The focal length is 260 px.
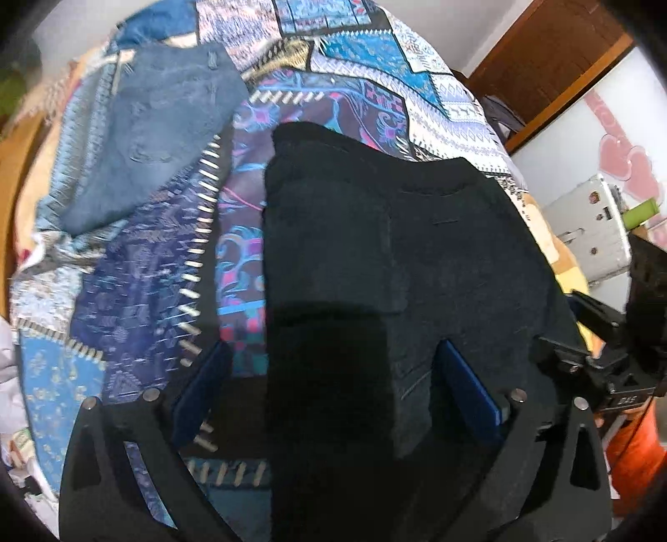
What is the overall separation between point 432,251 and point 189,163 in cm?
23.2

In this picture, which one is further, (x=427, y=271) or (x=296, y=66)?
(x=296, y=66)

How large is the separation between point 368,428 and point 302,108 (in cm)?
23.3

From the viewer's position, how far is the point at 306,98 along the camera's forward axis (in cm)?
19.5

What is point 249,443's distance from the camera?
9.2cm

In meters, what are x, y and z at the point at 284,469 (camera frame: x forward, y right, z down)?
(0.082, -0.021, 0.085)

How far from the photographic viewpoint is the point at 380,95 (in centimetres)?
24.1

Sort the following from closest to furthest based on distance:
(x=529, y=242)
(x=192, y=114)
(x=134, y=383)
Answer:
(x=134, y=383), (x=529, y=242), (x=192, y=114)

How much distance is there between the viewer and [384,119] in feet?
0.782

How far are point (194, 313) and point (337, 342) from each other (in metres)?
0.077

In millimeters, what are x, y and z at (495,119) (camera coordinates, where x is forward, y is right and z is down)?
(1308, 1123, -1048)

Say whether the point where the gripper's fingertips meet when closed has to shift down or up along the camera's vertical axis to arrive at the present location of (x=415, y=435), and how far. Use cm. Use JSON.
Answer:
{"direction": "down", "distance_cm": 4.1}

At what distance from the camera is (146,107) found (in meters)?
0.217

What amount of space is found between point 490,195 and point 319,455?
19.9 centimetres

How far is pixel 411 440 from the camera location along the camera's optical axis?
0.093 meters

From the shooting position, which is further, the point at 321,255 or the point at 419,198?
the point at 419,198

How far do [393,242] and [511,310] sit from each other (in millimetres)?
91

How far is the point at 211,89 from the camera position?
0.815 feet

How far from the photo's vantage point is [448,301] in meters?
0.130

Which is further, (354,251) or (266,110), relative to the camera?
(266,110)

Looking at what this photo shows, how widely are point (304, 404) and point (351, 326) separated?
3.9 centimetres

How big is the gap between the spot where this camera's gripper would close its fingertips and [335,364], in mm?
30

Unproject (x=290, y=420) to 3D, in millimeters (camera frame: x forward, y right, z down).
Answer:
(93, -19, 64)

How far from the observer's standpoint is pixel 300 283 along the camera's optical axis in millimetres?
112

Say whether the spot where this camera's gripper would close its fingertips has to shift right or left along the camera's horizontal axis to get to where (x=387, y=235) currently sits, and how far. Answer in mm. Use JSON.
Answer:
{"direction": "right", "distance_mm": 28}

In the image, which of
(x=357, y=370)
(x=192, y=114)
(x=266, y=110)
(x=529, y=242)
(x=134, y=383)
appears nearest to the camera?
(x=357, y=370)

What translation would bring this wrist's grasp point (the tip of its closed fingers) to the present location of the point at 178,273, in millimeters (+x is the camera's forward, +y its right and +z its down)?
(4, -94, -32)
